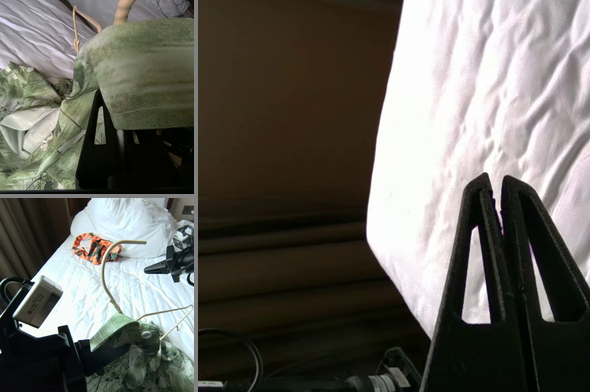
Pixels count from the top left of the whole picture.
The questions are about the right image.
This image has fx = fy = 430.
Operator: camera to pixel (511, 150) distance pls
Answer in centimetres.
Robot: 49.1 centimetres
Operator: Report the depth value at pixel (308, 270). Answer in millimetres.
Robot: 1482 millimetres
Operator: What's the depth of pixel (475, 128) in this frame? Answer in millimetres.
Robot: 550 millimetres
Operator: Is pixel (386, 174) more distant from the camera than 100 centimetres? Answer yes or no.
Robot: no
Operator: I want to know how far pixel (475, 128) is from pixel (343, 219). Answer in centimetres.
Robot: 108.1 centimetres
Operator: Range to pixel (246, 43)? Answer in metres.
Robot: 1.406 metres
